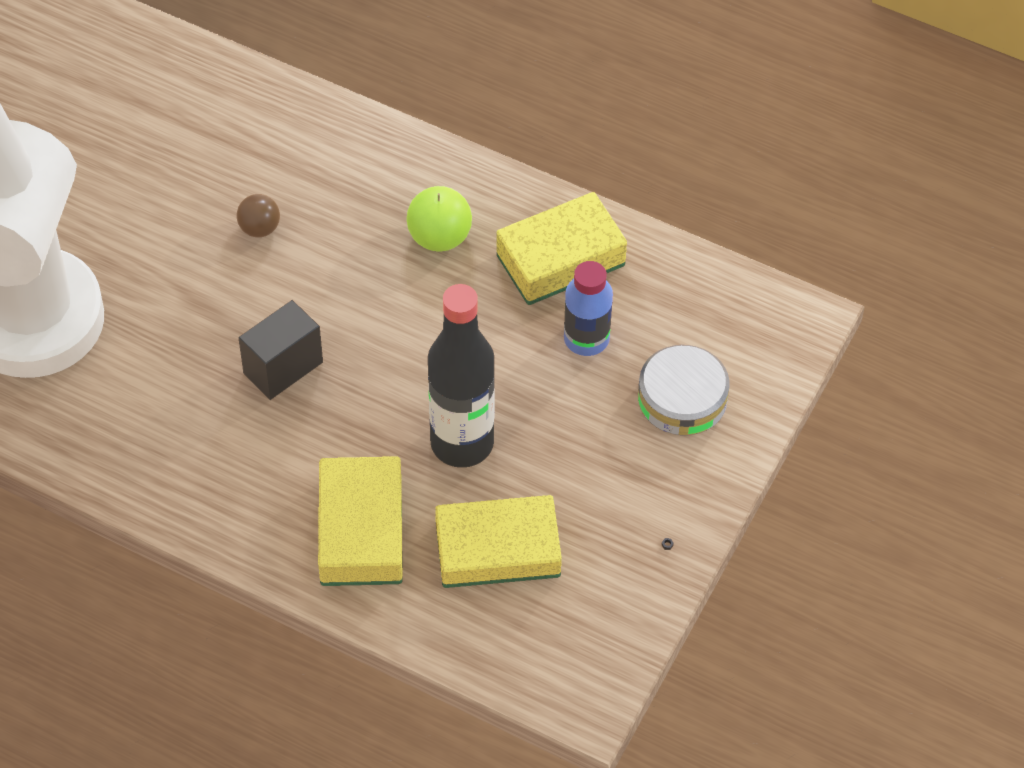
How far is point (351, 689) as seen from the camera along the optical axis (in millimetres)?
3128

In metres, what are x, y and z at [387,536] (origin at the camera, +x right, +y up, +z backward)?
(-0.112, -0.137, -2.315)

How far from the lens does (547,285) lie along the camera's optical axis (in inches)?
97.98

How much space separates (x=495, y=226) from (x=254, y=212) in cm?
23.9

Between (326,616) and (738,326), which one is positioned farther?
(738,326)

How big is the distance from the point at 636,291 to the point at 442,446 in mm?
272

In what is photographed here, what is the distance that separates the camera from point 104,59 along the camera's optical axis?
2.670 metres

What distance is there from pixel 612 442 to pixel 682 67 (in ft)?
4.480

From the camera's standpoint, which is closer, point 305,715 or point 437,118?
point 305,715

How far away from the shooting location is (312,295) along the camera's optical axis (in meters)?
2.507

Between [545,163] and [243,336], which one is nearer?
[243,336]

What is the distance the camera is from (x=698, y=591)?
2330 mm

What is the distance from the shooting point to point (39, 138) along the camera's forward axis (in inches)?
91.19

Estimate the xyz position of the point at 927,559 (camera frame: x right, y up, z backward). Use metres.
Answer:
(0.522, -0.221, -3.235)

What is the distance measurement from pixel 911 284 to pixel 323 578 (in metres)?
1.388

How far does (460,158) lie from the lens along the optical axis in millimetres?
2602

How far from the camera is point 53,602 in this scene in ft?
10.468

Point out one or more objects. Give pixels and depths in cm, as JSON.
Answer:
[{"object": "bottle", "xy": [461, 384], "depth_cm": 228.4}, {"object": "can", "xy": [683, 389], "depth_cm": 240.9}]
